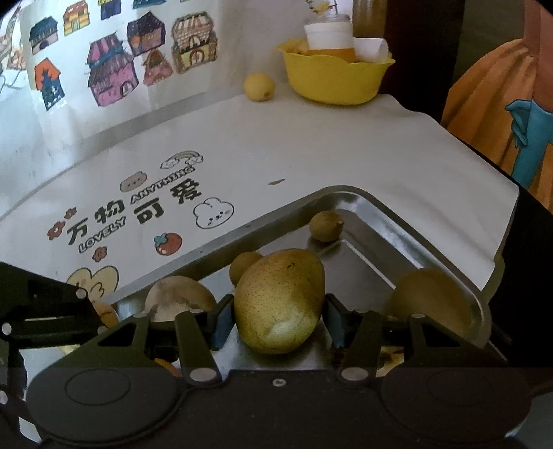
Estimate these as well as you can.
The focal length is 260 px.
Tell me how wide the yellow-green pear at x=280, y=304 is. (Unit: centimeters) About 4.6 centimeters.
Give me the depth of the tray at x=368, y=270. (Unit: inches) About 7.9 inches.
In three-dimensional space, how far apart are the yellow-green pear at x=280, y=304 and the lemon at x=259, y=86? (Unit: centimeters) Around 40.3 centimeters.
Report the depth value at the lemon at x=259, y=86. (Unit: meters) 0.391 meters from the camera.
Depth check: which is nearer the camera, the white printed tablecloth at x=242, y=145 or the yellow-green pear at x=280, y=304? The yellow-green pear, by the look of it.
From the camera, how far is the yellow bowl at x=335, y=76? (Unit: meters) I'd estimate 0.334 meters.
